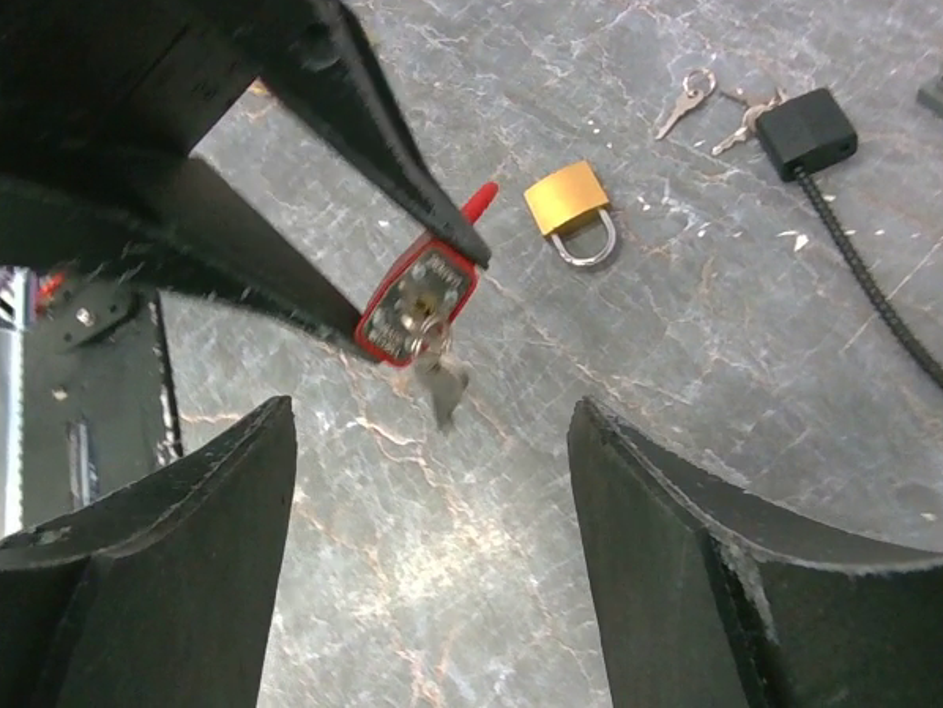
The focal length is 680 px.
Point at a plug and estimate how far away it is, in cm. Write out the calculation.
Position in the image: (803, 128)
Endpoints: (788, 99), (823, 168)
Apparent size = sqrt((823 - 788)^2 + (168 - 99)^2) = 77 px
Real size ≈ 3.5 cm
Distance from the camera = focal length * real size / apparent size = 680 * 3.5 / 77 = 30.9 cm
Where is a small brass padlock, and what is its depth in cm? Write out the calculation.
Position in the image: (566, 196)
Endpoints: (545, 236), (608, 200)
Apparent size = sqrt((608 - 545)^2 + (236 - 200)^2) = 73 px
Real size ≈ 3.5 cm
Distance from the camera = focal length * real size / apparent size = 680 * 3.5 / 73 = 32.6 cm
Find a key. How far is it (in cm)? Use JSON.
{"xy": [696, 93], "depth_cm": 35.3}
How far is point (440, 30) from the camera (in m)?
0.46
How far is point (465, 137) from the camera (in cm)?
40.9
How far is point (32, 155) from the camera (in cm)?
11.9
